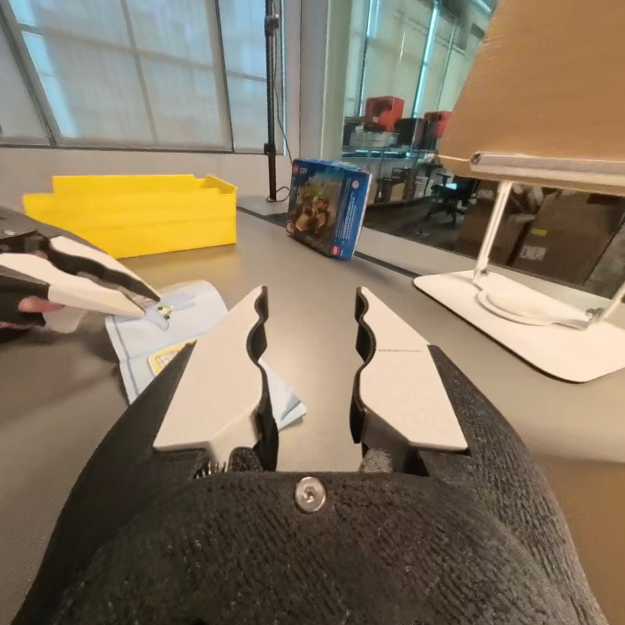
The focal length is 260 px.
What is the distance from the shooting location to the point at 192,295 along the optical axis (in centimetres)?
29.2

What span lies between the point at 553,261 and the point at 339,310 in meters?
2.65

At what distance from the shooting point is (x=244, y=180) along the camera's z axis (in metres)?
3.14

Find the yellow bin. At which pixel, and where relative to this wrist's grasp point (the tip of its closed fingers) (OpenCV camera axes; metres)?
(135, 216), offset (-0.274, -0.135, 0.253)

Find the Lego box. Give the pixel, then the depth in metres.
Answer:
(328, 216), 0.455 metres

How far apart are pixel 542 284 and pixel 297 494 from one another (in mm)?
530

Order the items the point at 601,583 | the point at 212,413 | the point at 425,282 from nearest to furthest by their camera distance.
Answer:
the point at 212,413
the point at 601,583
the point at 425,282

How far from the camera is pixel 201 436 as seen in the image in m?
0.06

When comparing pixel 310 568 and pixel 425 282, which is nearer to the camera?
pixel 310 568

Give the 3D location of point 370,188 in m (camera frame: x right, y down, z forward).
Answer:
(0.822, -1.748, 3.711)

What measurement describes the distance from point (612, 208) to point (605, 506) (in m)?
2.69

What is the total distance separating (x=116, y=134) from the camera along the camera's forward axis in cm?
229.3

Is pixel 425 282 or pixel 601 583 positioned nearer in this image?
pixel 601 583

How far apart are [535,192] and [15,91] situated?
4.01 m

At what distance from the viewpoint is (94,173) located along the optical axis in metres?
2.25

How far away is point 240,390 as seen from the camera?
7.6 cm

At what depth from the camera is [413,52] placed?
162.60 inches

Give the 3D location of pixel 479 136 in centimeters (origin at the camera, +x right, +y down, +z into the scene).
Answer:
(20.3, -21.5, 32.0)

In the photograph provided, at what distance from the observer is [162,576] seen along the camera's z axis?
0.134 feet
